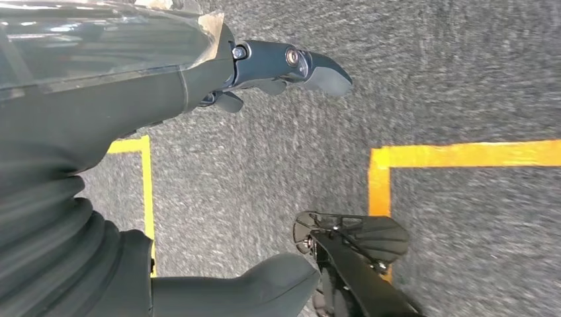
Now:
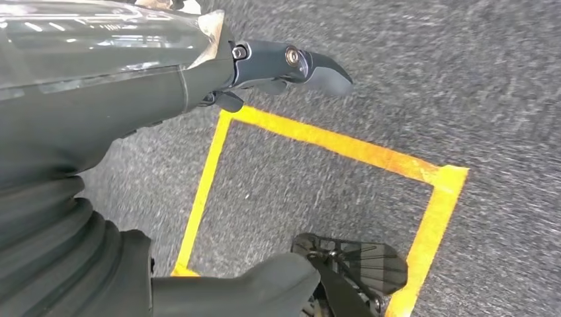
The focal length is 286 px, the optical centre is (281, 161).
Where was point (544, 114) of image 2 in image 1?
out of view
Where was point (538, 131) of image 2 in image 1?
out of view
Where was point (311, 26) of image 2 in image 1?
out of view
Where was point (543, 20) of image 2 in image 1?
out of view
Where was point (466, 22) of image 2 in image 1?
out of view
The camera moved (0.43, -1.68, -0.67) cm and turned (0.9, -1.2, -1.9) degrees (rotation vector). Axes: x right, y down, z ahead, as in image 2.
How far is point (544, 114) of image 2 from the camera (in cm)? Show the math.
Same point in image 1: out of view, so can't triangulate
Depth ≈ 23.4 cm
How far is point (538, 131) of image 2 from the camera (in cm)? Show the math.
Same point in image 1: out of view, so can't triangulate
Depth ≈ 23.5 cm
